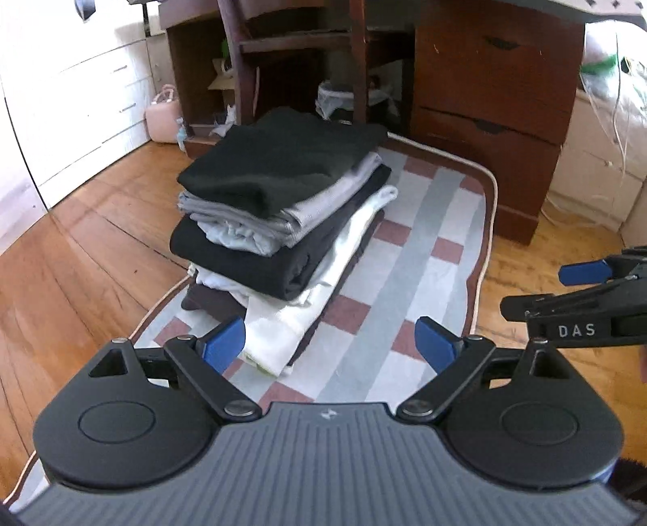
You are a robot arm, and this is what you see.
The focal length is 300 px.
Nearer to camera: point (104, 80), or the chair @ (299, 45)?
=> the chair @ (299, 45)
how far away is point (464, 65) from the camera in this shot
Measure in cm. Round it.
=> about 47 cm
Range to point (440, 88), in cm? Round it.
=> about 53 cm
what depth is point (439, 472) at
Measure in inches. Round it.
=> about 2 in
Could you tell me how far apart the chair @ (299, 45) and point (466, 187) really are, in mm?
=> about 489 mm
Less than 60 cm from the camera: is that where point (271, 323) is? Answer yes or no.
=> yes
